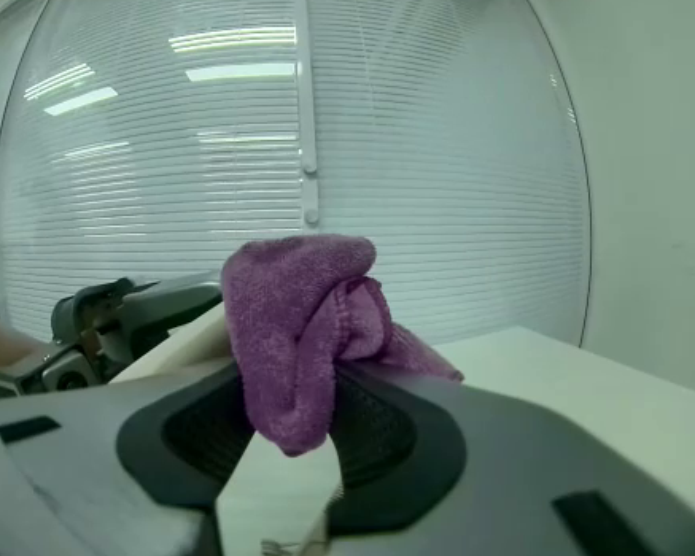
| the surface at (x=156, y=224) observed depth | 432 mm |
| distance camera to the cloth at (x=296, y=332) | 92 mm |
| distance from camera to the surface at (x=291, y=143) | 476 mm |
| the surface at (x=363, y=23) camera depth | 469 mm |
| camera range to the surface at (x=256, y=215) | 487 mm |
